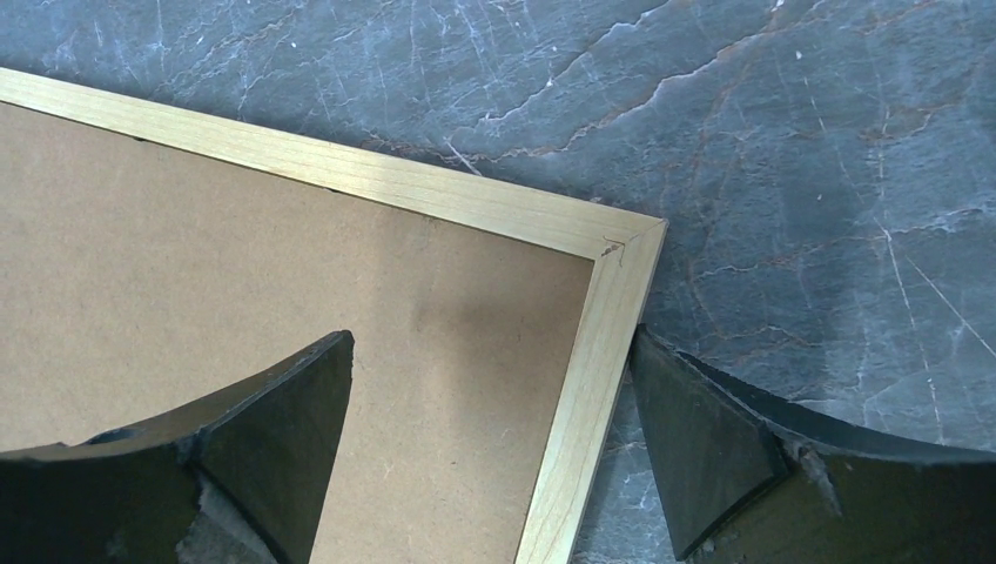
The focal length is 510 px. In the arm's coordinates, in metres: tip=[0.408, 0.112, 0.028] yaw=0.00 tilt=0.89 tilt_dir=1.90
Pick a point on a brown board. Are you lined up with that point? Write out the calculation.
Brown board: pixel (188, 263)
Spot straight below the gripper: (507, 333)
Offset right in the picture ~ -0.142 m
Offset up in the picture ~ 0.021 m
Picture right, in the arm's axes = (cos(yaw), sin(yaw)) = (cos(0.00), sin(0.00)) = (1.000, 0.000)
Picture up, in the arm's axes = (-sin(yaw), cos(yaw)) = (0.000, 1.000)
Move = offset right * picture right + offset up * picture up = -0.142 * (1.000, 0.000) + 0.021 * (0.000, 1.000) = (-0.142, 0.021) m
New position = tip + move = (0.408, 0.112) + (-0.142, 0.021) = (0.266, 0.133) m
Distance to move = sqrt((-0.142)**2 + 0.021**2) = 0.144 m
Lined up (within 0.02 m)? 0.144 >= 0.02, so no
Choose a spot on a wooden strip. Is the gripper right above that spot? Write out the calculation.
Wooden strip: pixel (558, 222)
Spot straight below the gripper: (507, 333)
Offset right in the picture ~ 0.016 m
Offset up in the picture ~ 0.035 m
Picture right, in the arm's axes = (cos(yaw), sin(yaw)) = (cos(0.00), sin(0.00)) = (1.000, 0.000)
Picture up, in the arm's axes = (-sin(yaw), cos(yaw)) = (0.000, 1.000)
Move = offset right * picture right + offset up * picture up = 0.016 * (1.000, 0.000) + 0.035 * (0.000, 1.000) = (0.016, 0.035) m
New position = tip + move = (0.408, 0.112) + (0.016, 0.035) = (0.424, 0.147) m
Distance to move = sqrt(0.016**2 + 0.035**2) = 0.038 m
Lined up (within 0.02 m)? 0.038 >= 0.02, so no
